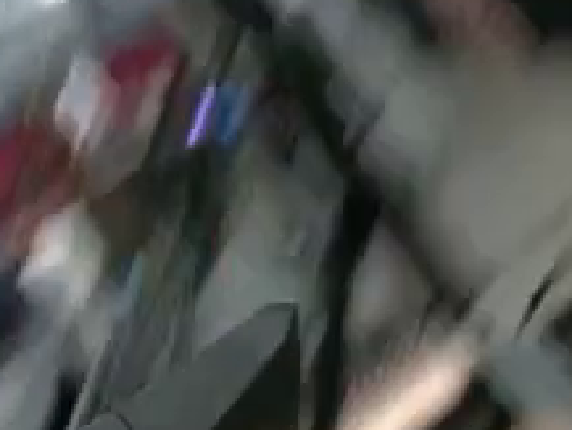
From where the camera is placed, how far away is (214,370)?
8.6 centimetres

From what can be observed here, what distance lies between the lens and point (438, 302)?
2.209 feet

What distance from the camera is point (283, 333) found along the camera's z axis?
0.317ft

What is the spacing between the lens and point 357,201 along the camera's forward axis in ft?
2.13
